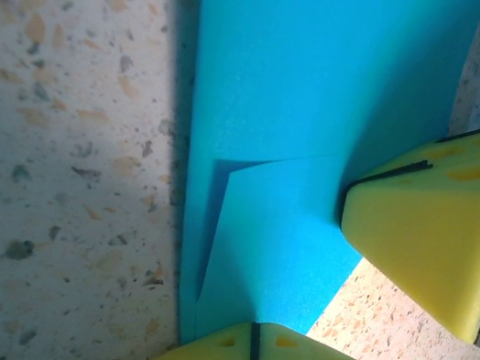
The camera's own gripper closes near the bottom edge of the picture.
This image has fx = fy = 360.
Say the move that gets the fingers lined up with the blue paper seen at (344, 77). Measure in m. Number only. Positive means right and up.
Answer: [0.020, 0.063]
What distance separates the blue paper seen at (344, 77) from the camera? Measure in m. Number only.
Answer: 0.082
